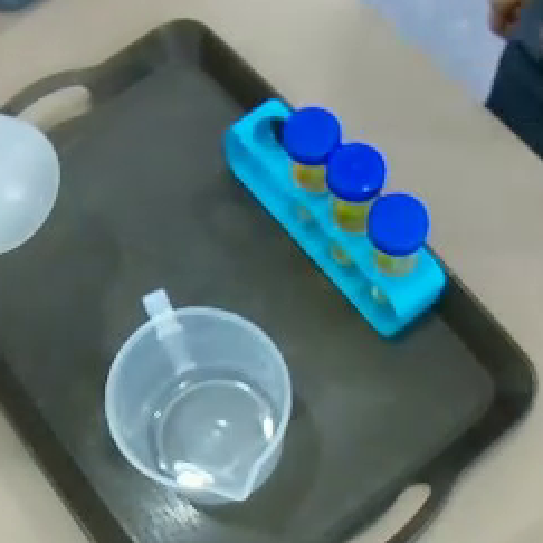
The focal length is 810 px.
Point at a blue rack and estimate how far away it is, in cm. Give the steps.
Position in the image: (392, 302)
Edge pixels: (237, 122), (424, 311)
Size in pixels = √((424 - 237)² + (311 - 122)²) = 266 px
Actual size ≈ 17.1 cm
Depth = focal length × actual size / size in pixels = 810 × 17.1 / 266 = 52.1 cm
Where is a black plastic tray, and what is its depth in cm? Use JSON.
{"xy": [396, 414], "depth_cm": 50.9}
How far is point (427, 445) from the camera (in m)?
0.501
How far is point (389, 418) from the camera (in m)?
0.509
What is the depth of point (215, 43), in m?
0.581
